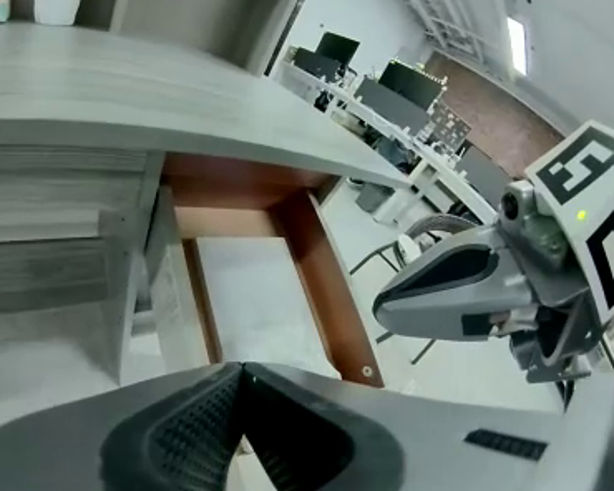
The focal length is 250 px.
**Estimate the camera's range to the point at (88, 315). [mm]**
526 mm.

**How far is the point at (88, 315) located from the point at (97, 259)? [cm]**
28.2 cm.

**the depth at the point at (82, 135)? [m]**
0.068 m.

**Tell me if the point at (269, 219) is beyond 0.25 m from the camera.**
Yep.

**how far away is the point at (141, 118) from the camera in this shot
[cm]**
8.8 cm.

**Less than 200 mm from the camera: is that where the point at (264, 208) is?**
Nope.

